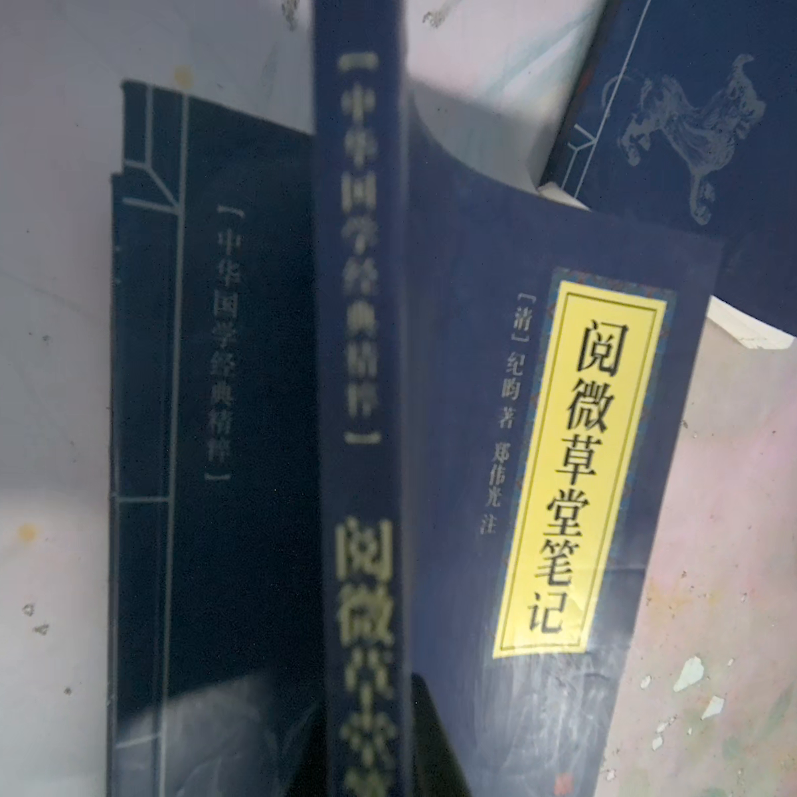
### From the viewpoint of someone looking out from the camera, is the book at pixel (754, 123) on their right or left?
Right.

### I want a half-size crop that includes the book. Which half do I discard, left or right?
Left.

